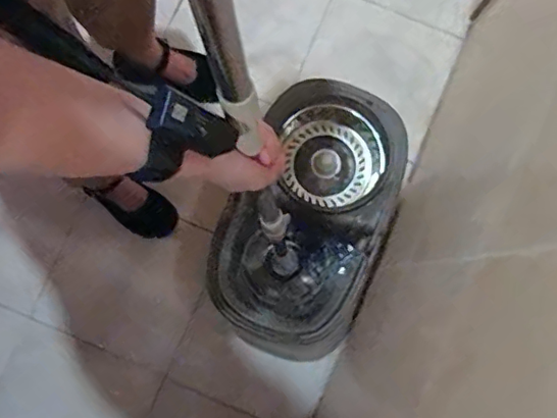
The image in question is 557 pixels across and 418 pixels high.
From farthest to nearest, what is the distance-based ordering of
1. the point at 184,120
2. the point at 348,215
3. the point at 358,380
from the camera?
the point at 358,380
the point at 348,215
the point at 184,120

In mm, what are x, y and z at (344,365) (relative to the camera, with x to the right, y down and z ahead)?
(132, 314, 1163)

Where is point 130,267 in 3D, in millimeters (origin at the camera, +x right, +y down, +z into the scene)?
(-306, 121, 1197)

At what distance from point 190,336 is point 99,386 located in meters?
0.20

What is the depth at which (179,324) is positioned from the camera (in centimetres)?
120.0

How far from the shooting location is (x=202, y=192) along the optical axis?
116.8cm

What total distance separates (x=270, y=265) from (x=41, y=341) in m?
0.49

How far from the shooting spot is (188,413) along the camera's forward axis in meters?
1.16

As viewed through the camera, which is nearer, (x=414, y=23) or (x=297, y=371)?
(x=297, y=371)

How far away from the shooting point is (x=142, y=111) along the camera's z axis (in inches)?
17.07

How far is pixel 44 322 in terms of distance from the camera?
3.870ft

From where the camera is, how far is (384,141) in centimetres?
100.7

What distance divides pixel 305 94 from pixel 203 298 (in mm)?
472

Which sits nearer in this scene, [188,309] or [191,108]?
[191,108]

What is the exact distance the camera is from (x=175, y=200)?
3.867 feet

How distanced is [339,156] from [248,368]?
0.47 metres

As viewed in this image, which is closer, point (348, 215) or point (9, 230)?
point (348, 215)

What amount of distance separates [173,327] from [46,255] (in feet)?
0.98

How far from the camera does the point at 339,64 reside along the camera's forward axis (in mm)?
1310

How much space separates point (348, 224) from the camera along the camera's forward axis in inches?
41.45

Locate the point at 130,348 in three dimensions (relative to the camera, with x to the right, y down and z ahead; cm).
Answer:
(-30.2, 28.4, 118.2)

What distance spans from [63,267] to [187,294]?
25.6cm

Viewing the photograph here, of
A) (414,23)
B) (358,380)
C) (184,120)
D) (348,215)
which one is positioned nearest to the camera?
(184,120)
